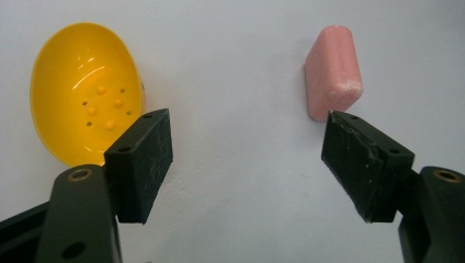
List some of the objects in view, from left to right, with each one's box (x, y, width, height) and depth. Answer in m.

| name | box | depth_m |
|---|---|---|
| yellow soap dish | [30, 23, 115, 144] | 0.201 |
| pink soap bar | [305, 25, 58, 97] | 0.192 |

